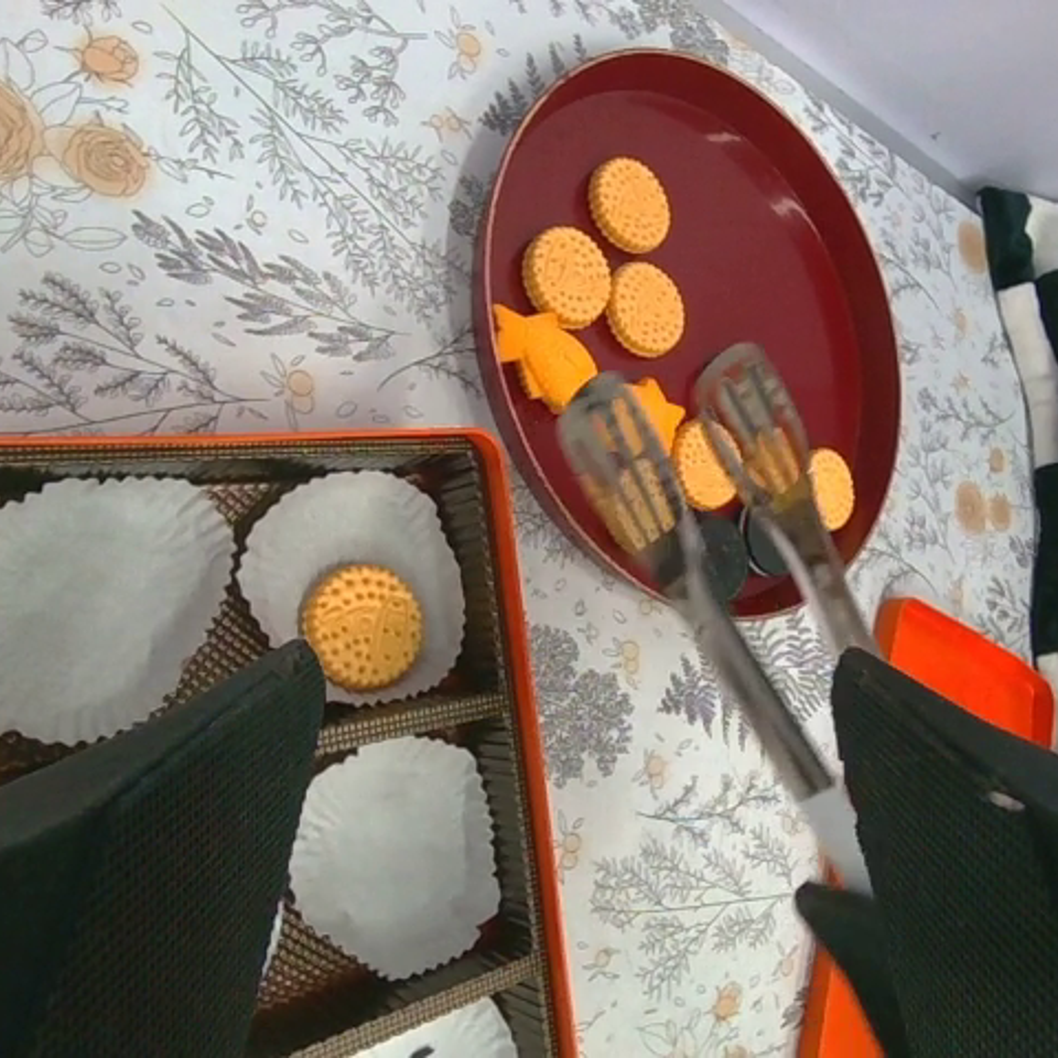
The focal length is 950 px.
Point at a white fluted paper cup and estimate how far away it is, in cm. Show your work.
Pixel: (78, 605)
Opposite edges: (51, 742), (105, 481)
Size in the image = sqrt((105 - 51)**2 + (742 - 481)**2) = 267 px
Physical size ~ 8.6 cm
Distance = focal length * physical size / size in the image = 950 * 8.6 / 267 = 30.6 cm
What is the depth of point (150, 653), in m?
0.318
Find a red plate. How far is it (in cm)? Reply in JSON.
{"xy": [765, 258], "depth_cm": 56.2}
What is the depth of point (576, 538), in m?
0.438
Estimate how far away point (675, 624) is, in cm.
49.4
